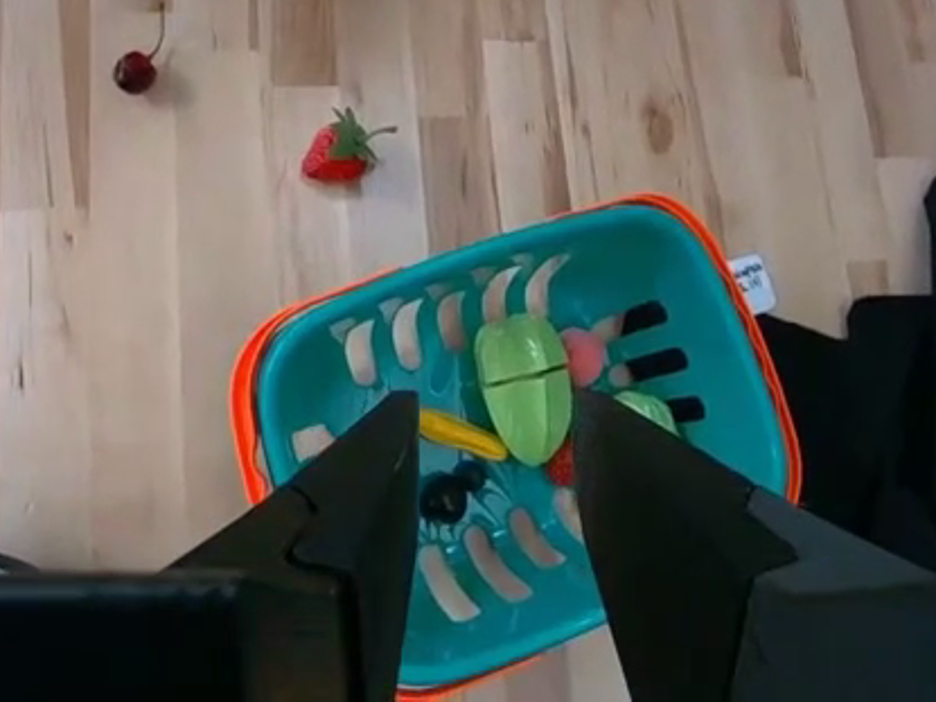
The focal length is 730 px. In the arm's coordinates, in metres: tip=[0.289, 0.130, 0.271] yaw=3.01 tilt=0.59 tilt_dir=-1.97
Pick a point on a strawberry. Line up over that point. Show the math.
Strawberry: pixel (339, 159)
Going straight down, the gripper lands at: (371, 453)
Error right in the picture: about -0.021 m
Error up in the picture: about 0.151 m
Picture right, in the arm's axes = (cos(yaw), sin(yaw)) = (cos(3.01), sin(3.01)) = (-0.991, 0.131)
Picture up, in the arm's axes = (-sin(yaw), cos(yaw)) = (-0.131, -0.991)
Move = error right * picture right + error up * picture up = -0.021 * (-0.991, 0.131) + 0.151 * (-0.131, -0.991) = (0.001, -0.152) m
Target = tip + move = (0.289, 0.130) + (0.001, -0.152) = (0.290, -0.022) m
Length of the move = sqrt(0.001^2 + (-0.152)^2) = 0.152 m
Lined up before moving (within 0.02 m)? 0.152 >= 0.02, so no
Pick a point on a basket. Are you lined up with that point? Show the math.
Basket: pixel (375, 339)
Going straight down, the gripper lands at: (371, 453)
Error right in the picture: about 0.001 m
Error up in the picture: about 0.059 m
Picture right, in the arm's axes = (cos(yaw), sin(yaw)) = (cos(3.01), sin(3.01)) = (-0.991, 0.131)
Picture up, in the arm's axes = (-sin(yaw), cos(yaw)) = (-0.131, -0.991)
Move = error right * picture right + error up * picture up = 0.001 * (-0.991, 0.131) + 0.059 * (-0.131, -0.991) = (-0.009, -0.058) m
Target = tip + move = (0.289, 0.130) + (-0.009, -0.058) = (0.280, 0.072) m
Length of the move = sqrt((-0.009)^2 + (-0.058)^2) = 0.059 m
Lined up (within 0.02 m)? 0.059 >= 0.02, so no
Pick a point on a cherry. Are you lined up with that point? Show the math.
Cherry: pixel (134, 73)
Going straight down, the gripper lands at: (371, 453)
Error right in the picture: about -0.130 m
Error up in the picture: about 0.196 m
Picture right, in the arm's axes = (cos(yaw), sin(yaw)) = (cos(3.01), sin(3.01)) = (-0.991, 0.131)
Picture up, in the arm's axes = (-sin(yaw), cos(yaw)) = (-0.131, -0.991)
Move = error right * picture right + error up * picture up = -0.130 * (-0.991, 0.131) + 0.196 * (-0.131, -0.991) = (0.103, -0.211) m
Target = tip + move = (0.289, 0.130) + (0.103, -0.211) = (0.392, -0.081) m
Length of the move = sqrt(0.103^2 + (-0.211)^2) = 0.235 m
Lined up (within 0.02 m)? 0.235 >= 0.02, so no
